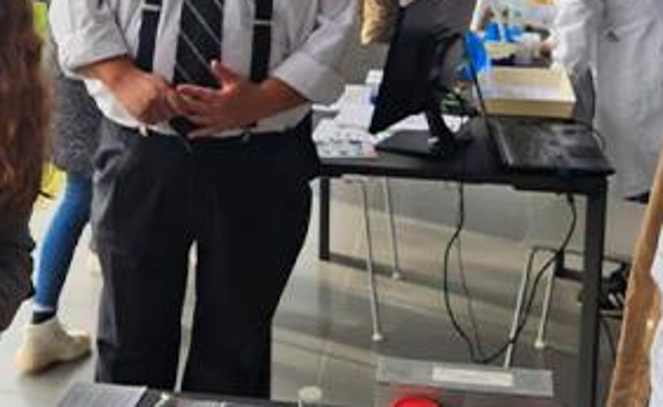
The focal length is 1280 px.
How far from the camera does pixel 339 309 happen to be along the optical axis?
423 cm

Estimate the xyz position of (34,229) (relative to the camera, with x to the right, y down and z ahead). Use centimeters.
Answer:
(-109, 9, 467)

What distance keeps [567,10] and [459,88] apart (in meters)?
0.44

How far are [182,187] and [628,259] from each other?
2.21 meters

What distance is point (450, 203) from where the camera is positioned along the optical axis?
207 inches

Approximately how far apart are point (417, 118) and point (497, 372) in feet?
6.58

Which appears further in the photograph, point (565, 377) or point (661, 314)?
point (565, 377)

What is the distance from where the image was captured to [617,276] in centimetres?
438

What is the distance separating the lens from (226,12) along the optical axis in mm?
2602

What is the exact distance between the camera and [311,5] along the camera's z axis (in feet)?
8.78

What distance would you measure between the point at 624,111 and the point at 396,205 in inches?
59.0

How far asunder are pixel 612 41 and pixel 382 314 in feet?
3.74

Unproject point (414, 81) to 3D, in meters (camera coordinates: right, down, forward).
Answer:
(0.20, -0.30, 3.13)

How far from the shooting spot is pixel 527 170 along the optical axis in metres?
3.17

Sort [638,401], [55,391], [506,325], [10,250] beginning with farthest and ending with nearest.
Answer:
[506,325] → [55,391] → [638,401] → [10,250]

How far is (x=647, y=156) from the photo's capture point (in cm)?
388

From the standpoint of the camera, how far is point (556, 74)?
398cm

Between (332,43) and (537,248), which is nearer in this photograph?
(332,43)

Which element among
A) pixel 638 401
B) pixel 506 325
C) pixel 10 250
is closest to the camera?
pixel 10 250

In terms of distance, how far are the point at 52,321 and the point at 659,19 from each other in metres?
2.02

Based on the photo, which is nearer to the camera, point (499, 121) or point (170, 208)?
point (170, 208)

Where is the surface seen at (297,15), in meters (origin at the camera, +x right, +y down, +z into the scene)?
(-0.07, -0.39, 2.66)

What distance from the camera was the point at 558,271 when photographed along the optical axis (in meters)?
4.25
